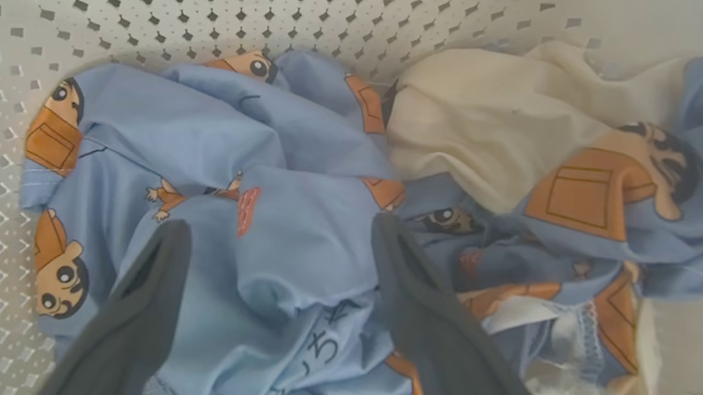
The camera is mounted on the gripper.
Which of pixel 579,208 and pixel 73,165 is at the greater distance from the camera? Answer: pixel 73,165
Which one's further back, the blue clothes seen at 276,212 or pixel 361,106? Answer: pixel 361,106
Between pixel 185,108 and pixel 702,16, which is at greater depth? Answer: pixel 185,108
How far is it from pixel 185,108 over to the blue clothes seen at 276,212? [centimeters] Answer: 6.9
